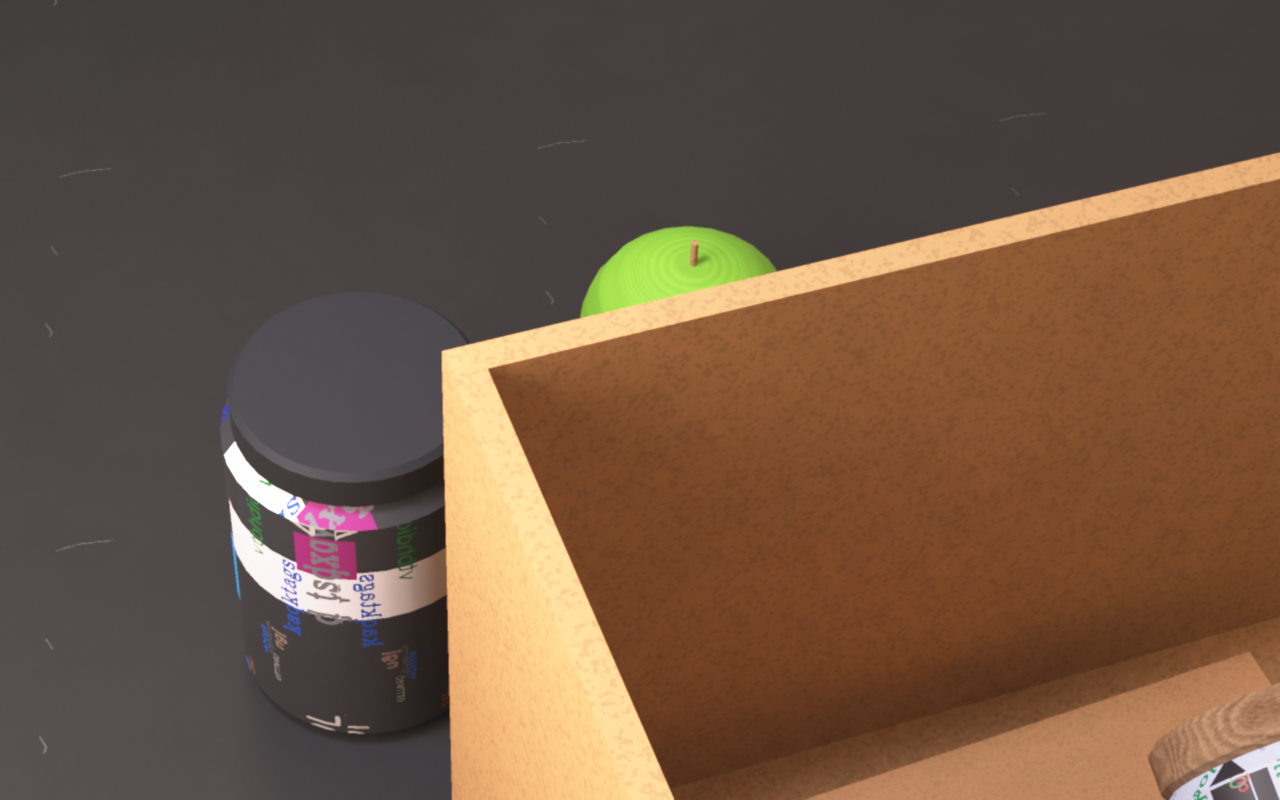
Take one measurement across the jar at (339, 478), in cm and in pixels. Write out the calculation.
Real size ≈ 14.2 cm
Edge pixels: (325, 728), (350, 292)
Size in the image = √((350 - 325)² + (728 - 292)²) = 437 px
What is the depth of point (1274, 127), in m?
1.135
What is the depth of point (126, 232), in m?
1.075
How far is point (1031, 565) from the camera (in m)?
0.896
